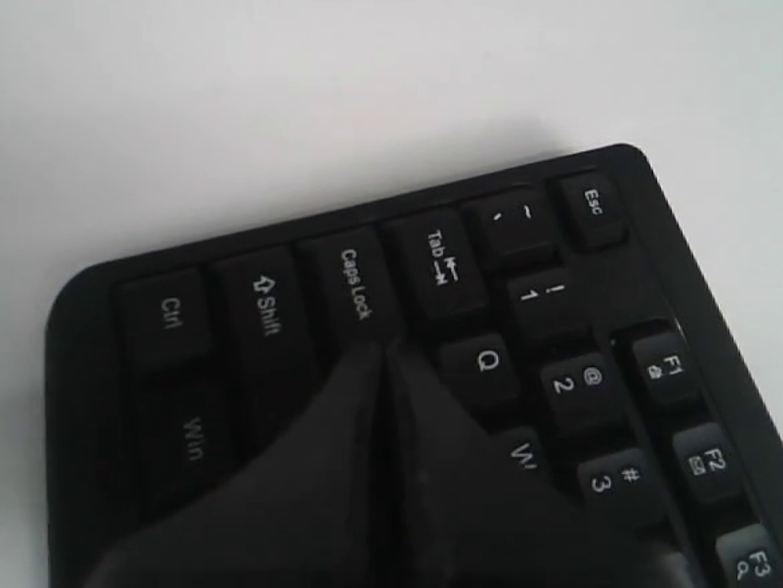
- How far must the end effector travel sideways and vertically to aim directly at the keyboard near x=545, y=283? [centimetres] No need to be exact.
- 4 cm to the right, 2 cm up
- how much further forward from the gripper tips to the keyboard
[centimetres] No need to be exact.
- approx. 3 cm
